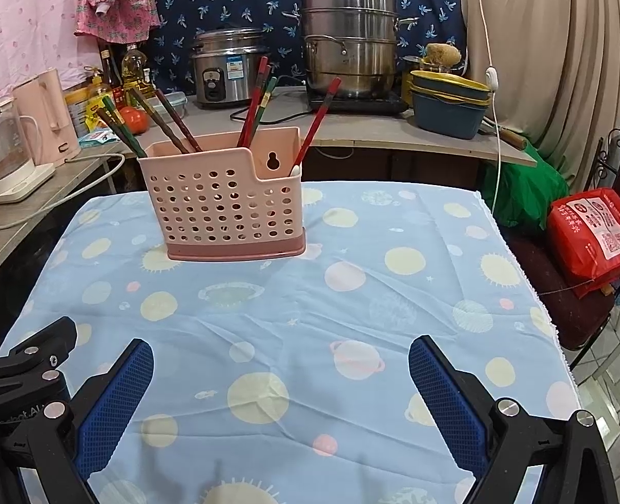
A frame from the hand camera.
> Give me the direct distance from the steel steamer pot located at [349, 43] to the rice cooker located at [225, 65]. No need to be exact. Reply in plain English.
Best guess: 37 centimetres.
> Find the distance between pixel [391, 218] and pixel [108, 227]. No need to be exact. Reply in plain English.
46 centimetres or so.
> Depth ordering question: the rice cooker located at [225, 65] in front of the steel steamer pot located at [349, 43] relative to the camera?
No
